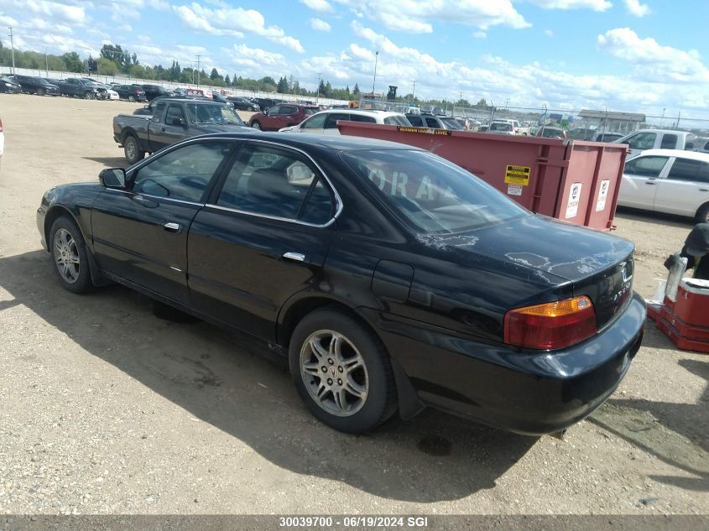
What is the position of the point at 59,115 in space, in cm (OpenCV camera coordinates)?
(-1488, -757, 2791)

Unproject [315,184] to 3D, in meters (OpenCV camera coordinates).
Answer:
(-0.24, -0.50, 3.39)

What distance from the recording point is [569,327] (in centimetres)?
262

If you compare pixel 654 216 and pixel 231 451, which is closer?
pixel 231 451

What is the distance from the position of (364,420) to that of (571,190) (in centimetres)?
503

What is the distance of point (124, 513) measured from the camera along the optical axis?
255cm

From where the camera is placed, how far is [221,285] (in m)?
3.73

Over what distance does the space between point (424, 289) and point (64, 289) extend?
154 inches

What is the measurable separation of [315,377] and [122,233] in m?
2.16

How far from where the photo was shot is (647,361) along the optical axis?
455cm

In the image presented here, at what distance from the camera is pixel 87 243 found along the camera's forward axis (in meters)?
4.80

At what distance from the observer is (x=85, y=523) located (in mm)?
2482

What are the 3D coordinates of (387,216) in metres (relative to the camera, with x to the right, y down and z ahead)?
(0.18, -0.27, 3.05)

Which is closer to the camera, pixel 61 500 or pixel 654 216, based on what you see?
pixel 61 500

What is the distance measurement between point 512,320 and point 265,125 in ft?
79.6

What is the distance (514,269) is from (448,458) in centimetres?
119

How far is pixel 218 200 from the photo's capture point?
151 inches

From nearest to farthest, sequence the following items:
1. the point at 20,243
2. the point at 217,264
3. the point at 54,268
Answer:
1. the point at 217,264
2. the point at 54,268
3. the point at 20,243

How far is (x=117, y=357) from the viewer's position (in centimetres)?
399

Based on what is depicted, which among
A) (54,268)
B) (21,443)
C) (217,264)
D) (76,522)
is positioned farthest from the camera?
(54,268)

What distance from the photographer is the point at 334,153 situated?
3.43 meters

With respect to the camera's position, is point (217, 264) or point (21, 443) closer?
point (21, 443)

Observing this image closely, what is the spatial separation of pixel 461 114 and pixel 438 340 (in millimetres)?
35837
